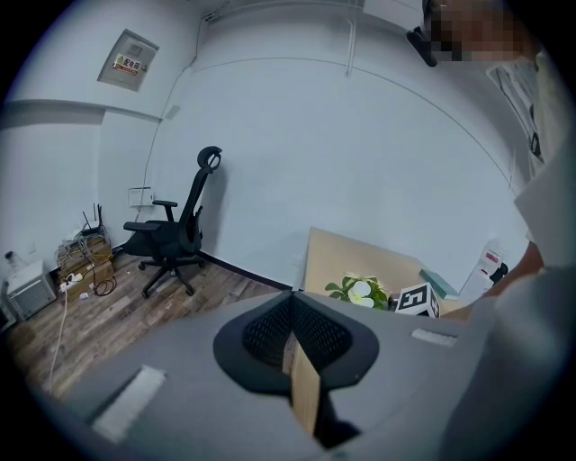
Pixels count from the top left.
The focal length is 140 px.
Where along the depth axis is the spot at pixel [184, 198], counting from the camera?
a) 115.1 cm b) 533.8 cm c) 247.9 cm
a
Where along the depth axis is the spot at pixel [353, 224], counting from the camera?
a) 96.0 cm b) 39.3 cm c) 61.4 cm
a
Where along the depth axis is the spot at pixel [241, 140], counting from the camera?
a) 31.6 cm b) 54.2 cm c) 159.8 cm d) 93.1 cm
d
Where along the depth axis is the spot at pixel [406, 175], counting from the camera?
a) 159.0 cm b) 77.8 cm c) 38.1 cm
b
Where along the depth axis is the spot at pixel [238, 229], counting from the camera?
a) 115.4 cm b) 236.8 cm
a
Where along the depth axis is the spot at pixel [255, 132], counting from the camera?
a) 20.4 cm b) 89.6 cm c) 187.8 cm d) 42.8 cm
b
